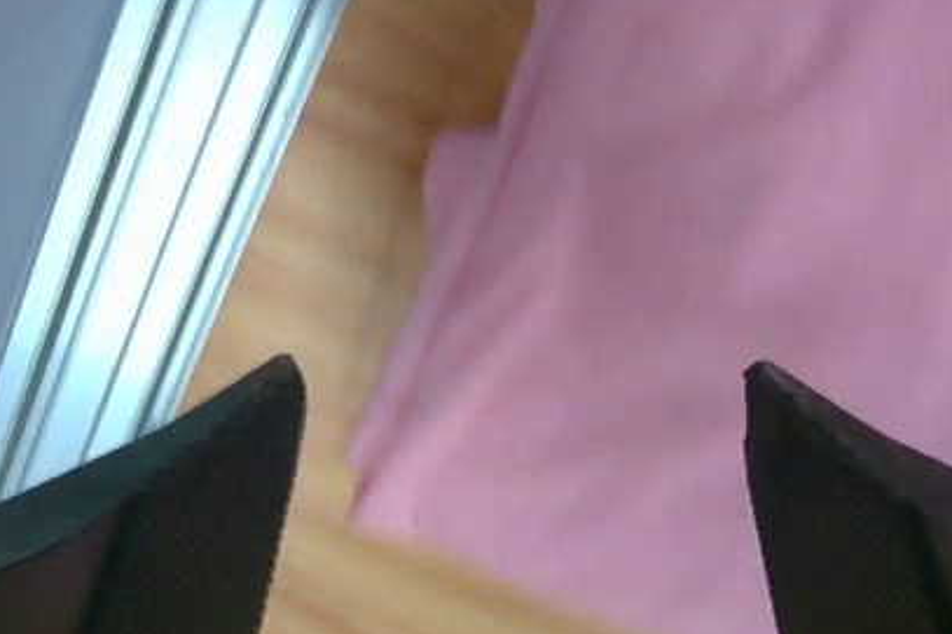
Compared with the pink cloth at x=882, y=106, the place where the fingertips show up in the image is lower.
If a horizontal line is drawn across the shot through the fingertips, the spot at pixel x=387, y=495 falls below it.
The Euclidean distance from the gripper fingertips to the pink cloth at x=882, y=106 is 10 cm.
